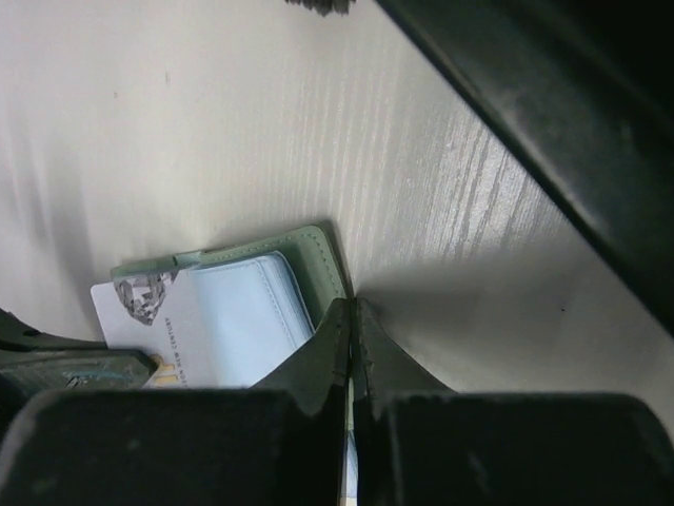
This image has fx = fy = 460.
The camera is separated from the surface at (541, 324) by 11.6 cm.
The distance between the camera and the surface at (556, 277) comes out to 11.1 cm.
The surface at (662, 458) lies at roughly 3.0 cm from the camera.
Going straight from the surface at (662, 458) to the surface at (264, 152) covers 15.0 cm.
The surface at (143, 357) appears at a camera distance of 20.7 cm.
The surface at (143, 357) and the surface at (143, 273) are 3.9 cm apart.
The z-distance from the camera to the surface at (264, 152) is 16.3 cm.
